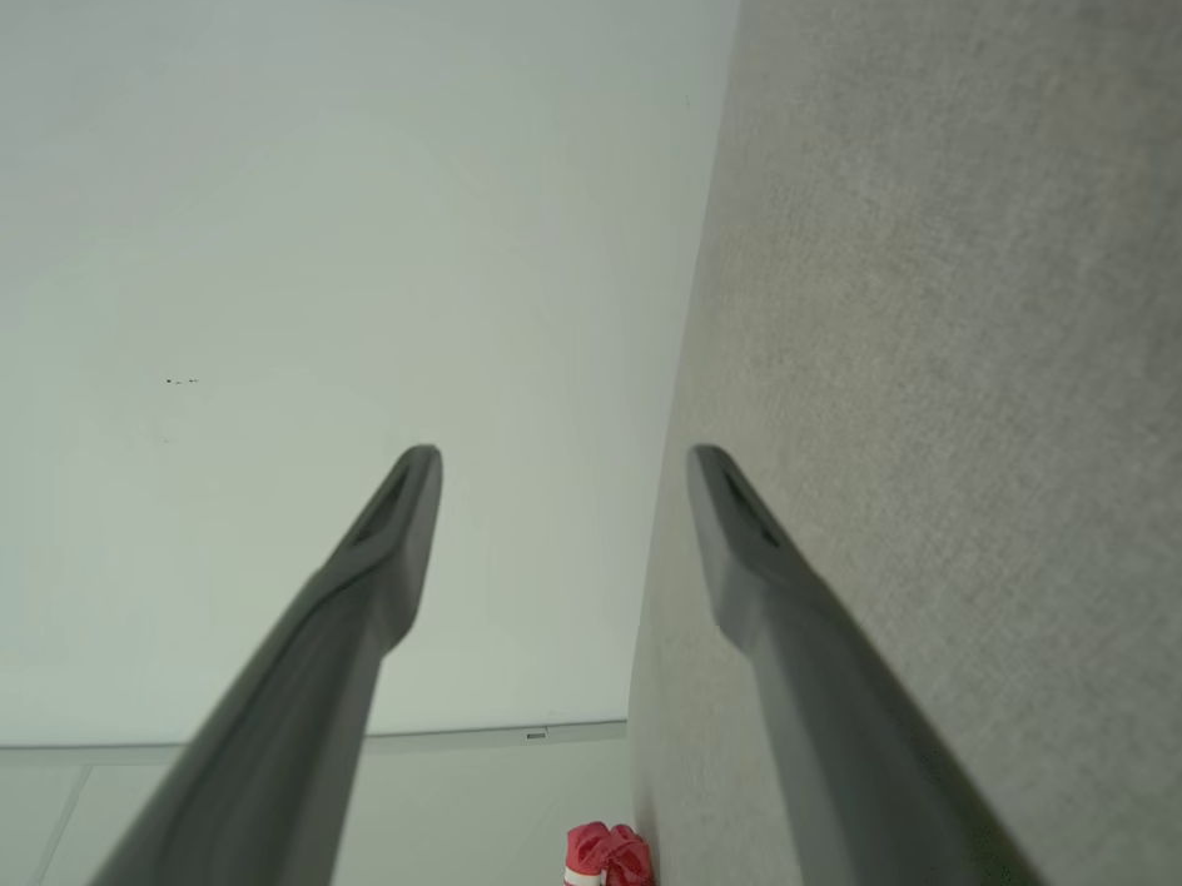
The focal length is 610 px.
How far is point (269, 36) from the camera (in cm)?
50.2
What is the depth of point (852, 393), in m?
0.211
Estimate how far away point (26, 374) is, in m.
0.680
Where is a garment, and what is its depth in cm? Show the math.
Location: (609, 855)
Edge pixels: (566, 853), (650, 853)
Size in the image = 650 - 566 = 84 px
Real size ≈ 7.1 cm
Depth = focal length · real size / size in the image = 610 · 7.1 / 84 = 51.6 cm
